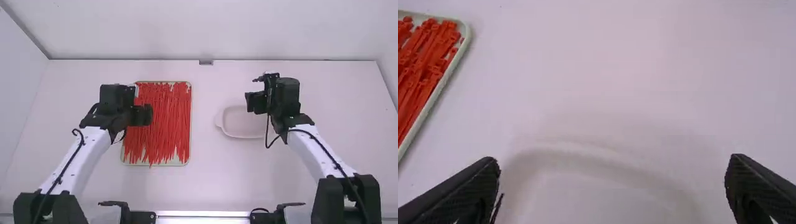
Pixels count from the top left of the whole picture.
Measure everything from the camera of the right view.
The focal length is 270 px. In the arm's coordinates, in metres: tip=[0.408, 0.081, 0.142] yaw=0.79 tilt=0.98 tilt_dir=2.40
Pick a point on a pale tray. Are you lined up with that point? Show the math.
Pale tray: at (441, 80)
Where the gripper would land if it went straight down: (628, 206)
Error right in the image ≈ -0.216 m
Error up in the image ≈ 0.134 m
Image right, in the arm's axes = (cos(yaw), sin(yaw)) = (cos(0.79), sin(0.79)) = (0.704, 0.710)
Image up, in the arm's axes = (-sin(yaw), cos(yaw)) = (-0.710, 0.704)
Move = error right × image right + error up × image up = -0.216 × (0.704, 0.710) + 0.134 × (-0.710, 0.704) = (-0.247, -0.059) m
Goal = tip + move = (0.408, 0.081) + (-0.247, -0.059) = (0.161, 0.022) m
Length of the move = √((-0.247)² + (-0.059)²) = 0.254 m
Lined up (within 0.02 m)? 0.254 ≥ 0.02, so no
